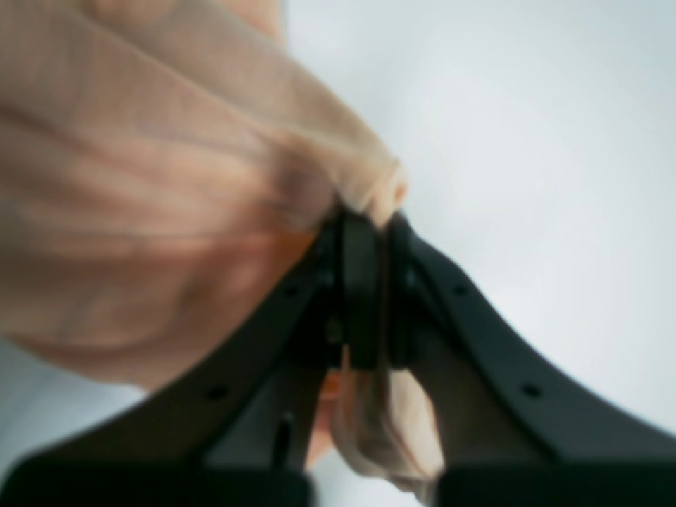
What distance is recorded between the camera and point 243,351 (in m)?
0.07

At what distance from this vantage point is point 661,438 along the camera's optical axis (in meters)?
0.05

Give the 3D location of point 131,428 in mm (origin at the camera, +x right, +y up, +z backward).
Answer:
(-28, -24, -55)

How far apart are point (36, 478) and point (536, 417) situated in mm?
59

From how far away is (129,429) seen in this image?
0.179ft

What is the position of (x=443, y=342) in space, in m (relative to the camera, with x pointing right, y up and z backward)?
(0.021, -0.018, -0.077)

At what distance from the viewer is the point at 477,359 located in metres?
0.06

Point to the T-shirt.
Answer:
(102, 197)

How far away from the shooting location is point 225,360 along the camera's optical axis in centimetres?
6.8

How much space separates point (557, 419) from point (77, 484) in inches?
2.24

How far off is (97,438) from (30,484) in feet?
0.04

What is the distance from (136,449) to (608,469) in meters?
0.06

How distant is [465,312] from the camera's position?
0.247 feet

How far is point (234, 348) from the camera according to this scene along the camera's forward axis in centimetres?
7.1

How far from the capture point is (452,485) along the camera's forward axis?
0.04 metres
